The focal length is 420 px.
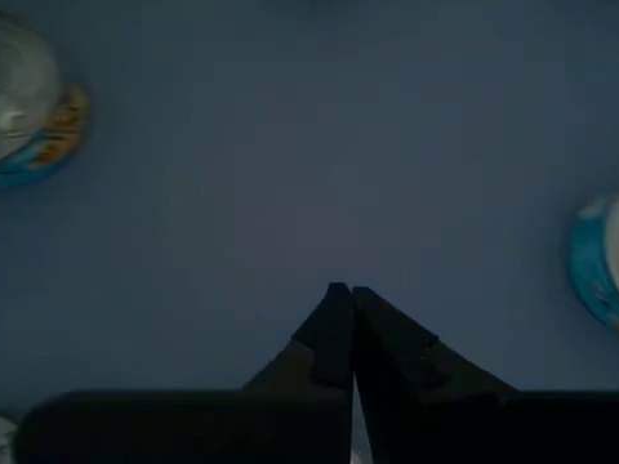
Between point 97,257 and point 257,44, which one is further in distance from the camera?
point 257,44

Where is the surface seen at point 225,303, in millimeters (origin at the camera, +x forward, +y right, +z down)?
(218, -44, 37)

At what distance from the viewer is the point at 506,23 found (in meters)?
0.254

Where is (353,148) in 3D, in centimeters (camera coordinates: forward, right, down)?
(23.6, 2.5, -4.7)

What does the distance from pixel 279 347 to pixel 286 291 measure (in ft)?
0.094

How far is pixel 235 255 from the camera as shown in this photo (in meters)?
0.223

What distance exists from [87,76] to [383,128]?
0.562 ft

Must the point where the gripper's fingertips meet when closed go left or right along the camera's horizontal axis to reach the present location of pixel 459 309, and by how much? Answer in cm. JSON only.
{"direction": "right", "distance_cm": 6.8}

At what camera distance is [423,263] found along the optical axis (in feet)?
0.738

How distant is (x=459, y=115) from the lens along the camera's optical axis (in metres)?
0.242

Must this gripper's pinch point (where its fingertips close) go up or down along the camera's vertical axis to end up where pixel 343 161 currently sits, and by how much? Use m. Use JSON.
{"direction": "up", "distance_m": 0.059}

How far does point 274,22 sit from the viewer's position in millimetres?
249

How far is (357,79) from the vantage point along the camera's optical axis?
0.244m

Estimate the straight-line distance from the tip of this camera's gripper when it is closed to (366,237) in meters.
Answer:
0.120

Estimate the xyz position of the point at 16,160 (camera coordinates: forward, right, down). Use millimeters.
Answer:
(204, -142, -35)

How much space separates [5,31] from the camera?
8.28 inches

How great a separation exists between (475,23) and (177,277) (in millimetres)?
231

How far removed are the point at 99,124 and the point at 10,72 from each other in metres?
0.044

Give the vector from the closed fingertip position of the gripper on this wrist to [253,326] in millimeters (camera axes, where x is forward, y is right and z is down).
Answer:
(107, -42, 29)

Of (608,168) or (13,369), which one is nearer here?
(13,369)

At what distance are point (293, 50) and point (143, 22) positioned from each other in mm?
89

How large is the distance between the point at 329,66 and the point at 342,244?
106mm

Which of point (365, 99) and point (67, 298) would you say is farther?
point (365, 99)

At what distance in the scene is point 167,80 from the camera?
24.0cm

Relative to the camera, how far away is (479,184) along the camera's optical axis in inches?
9.21
